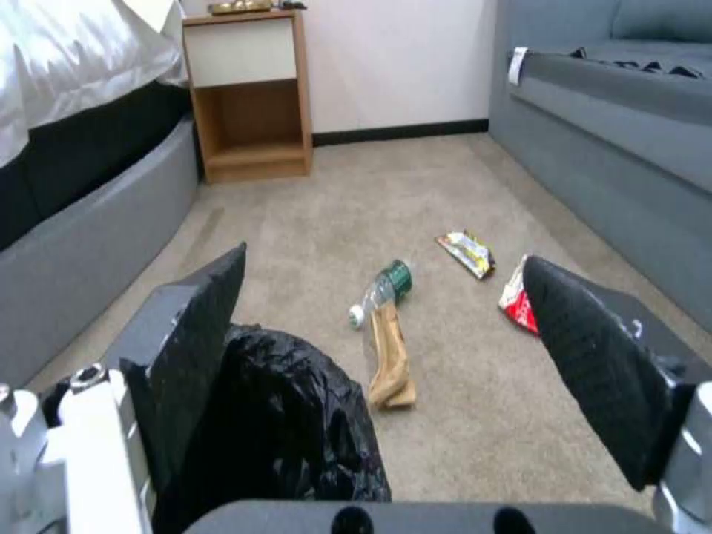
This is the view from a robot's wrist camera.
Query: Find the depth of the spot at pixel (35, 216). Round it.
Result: 69 centimeters.
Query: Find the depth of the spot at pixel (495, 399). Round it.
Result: 60 centimeters.
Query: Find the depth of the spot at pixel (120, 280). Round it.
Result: 87 centimeters.
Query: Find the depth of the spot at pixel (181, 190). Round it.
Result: 116 centimeters.
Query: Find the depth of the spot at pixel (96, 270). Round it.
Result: 80 centimeters.
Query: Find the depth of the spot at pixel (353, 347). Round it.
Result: 71 centimeters.
